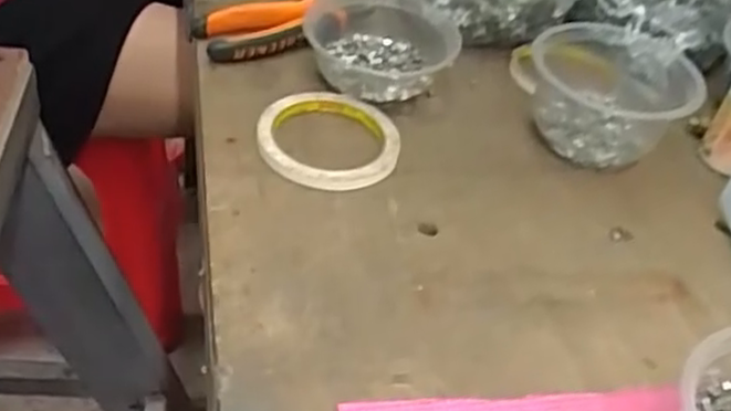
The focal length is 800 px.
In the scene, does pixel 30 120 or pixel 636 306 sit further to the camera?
pixel 30 120

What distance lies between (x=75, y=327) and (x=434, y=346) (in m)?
0.594

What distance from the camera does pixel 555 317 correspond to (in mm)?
472

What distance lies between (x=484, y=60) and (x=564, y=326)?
0.270m

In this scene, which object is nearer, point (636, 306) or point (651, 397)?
point (651, 397)

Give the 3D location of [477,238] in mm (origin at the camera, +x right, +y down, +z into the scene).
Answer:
(70, 21, 509)

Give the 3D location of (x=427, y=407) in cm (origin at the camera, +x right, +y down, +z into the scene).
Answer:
(3.1, 10.0, 39.7)

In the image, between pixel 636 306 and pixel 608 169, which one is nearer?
pixel 636 306

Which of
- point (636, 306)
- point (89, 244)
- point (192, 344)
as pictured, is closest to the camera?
point (636, 306)

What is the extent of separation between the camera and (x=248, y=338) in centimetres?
42.5

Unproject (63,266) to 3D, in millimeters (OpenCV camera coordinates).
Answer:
(-311, 63, 802)

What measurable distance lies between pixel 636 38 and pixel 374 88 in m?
0.234

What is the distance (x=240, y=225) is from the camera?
49.4 centimetres

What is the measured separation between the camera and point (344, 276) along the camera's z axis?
0.470 meters

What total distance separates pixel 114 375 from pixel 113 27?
0.427 metres

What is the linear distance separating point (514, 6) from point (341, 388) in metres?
0.376

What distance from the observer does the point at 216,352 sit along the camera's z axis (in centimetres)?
42.1

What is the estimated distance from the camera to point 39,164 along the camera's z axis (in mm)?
691

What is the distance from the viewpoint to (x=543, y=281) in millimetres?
491

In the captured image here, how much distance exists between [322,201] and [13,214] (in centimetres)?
36.7

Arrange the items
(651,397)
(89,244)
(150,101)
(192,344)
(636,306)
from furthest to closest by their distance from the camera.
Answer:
(192,344) → (150,101) → (89,244) → (636,306) → (651,397)

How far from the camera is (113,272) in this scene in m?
0.847

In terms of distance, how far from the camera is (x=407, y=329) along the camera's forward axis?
17.76 inches
